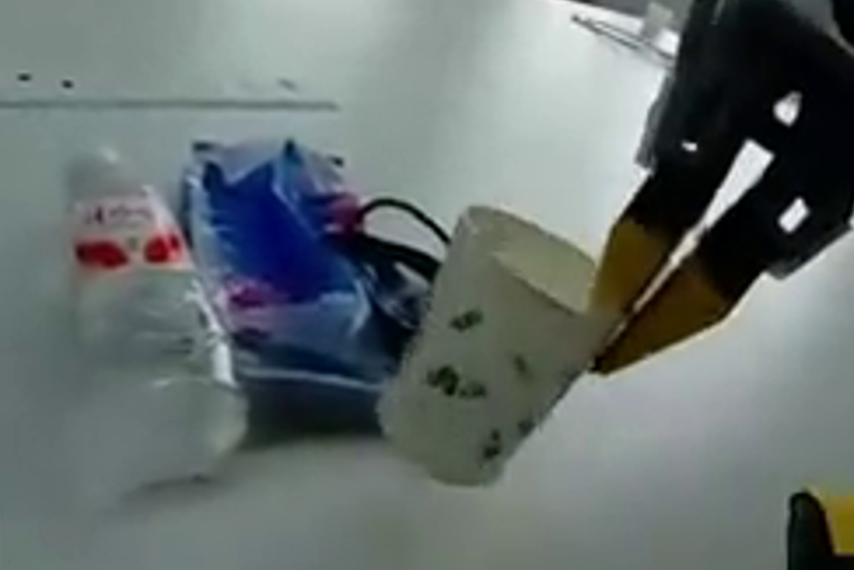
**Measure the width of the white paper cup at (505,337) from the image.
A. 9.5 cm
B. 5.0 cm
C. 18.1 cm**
B.

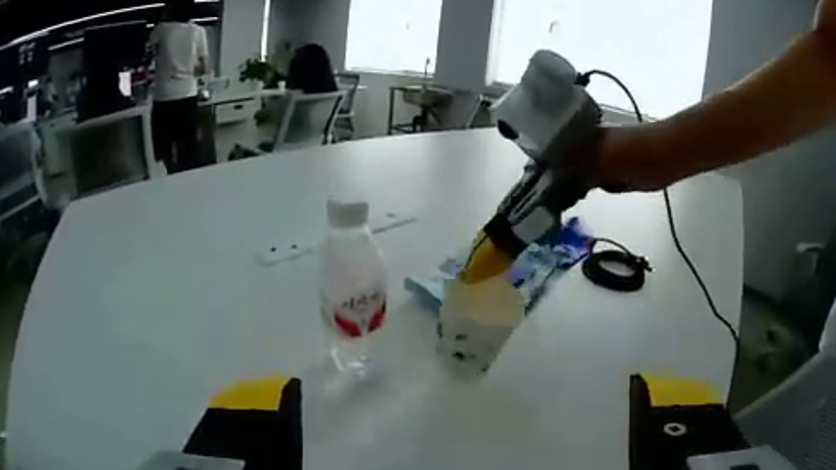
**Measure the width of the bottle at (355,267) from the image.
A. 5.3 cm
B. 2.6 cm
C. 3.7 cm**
A.

